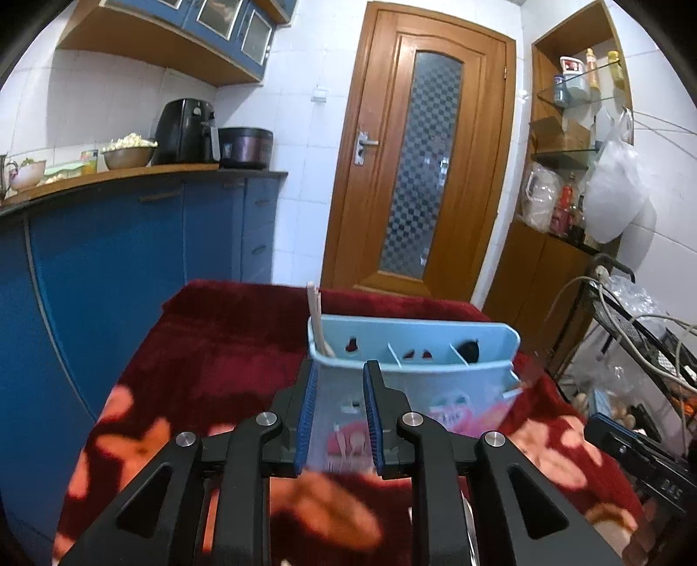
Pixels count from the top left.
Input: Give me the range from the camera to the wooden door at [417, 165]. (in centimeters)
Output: About 120.0 centimeters.
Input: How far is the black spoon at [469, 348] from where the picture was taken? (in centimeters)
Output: It's 21.7 centimeters away.
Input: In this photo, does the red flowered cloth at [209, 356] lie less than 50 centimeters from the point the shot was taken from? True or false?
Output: true
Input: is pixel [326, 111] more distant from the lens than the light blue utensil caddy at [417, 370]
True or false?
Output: true
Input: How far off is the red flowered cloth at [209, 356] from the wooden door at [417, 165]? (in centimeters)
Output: ~129.4 centimeters
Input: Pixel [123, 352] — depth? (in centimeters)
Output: It's 48.0 centimeters away.
